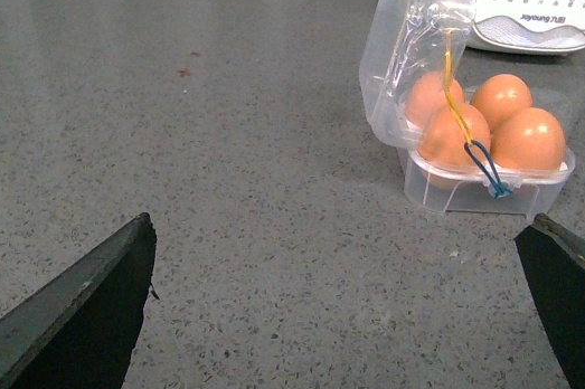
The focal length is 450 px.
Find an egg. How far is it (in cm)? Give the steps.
Pixel: (529, 141)
Opposite edges: (527, 170), (529, 108)
Size in the image = sqrt((529 - 527)^2 + (170 - 108)^2) = 62 px
Physical size ≈ 3.8 cm
Depth = focal length * physical size / size in the image = 450 * 3.8 / 62 = 27.6 cm
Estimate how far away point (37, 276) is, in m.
0.22
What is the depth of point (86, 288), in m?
0.07
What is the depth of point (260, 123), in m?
0.36
